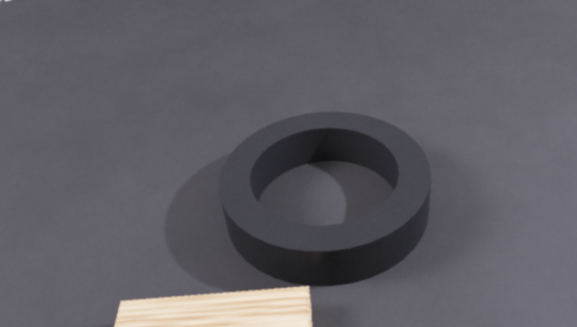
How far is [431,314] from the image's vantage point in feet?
0.88

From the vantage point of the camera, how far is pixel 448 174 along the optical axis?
0.34m

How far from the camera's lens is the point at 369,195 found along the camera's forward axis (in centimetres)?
33.1

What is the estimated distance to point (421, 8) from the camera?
0.50 m

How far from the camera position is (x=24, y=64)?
48.4 cm

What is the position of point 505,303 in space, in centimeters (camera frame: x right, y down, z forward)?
(9.6, 6.2, 26.8)

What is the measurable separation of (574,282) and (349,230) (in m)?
0.10

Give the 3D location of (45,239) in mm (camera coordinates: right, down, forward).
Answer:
(-128, 40, 330)

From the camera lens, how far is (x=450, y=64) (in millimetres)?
425

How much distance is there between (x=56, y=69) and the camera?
47.3cm

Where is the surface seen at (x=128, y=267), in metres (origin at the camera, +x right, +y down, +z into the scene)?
(-0.079, 0.051, 0.308)

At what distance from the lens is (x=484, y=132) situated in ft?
1.19

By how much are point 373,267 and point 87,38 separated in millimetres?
342

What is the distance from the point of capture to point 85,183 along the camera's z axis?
0.36 meters
